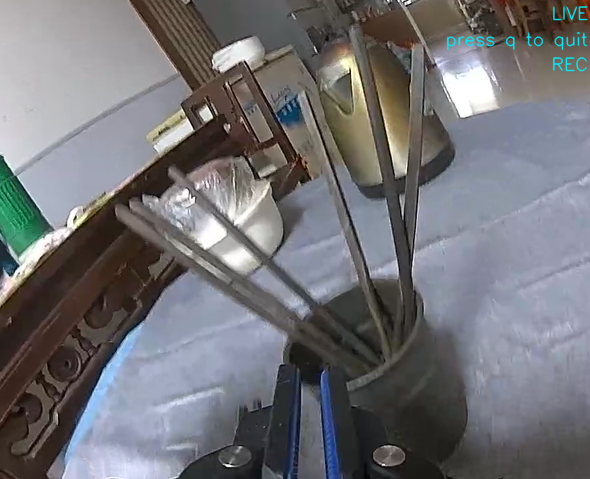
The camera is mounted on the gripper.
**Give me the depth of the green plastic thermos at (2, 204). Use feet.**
2.7

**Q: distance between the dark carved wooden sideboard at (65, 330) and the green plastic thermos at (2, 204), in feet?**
1.6

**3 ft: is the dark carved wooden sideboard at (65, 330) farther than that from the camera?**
No

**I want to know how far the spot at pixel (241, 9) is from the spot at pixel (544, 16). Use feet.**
9.1

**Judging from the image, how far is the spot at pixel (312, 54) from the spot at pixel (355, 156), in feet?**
8.1

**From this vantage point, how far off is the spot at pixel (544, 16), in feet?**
9.6

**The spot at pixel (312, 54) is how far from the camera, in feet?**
8.9

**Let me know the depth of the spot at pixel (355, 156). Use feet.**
1.8

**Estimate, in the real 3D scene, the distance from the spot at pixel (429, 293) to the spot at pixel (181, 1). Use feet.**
10.2

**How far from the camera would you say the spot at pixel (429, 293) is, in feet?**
1.2

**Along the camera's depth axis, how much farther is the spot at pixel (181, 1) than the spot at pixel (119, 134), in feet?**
2.1

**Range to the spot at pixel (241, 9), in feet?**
8.7

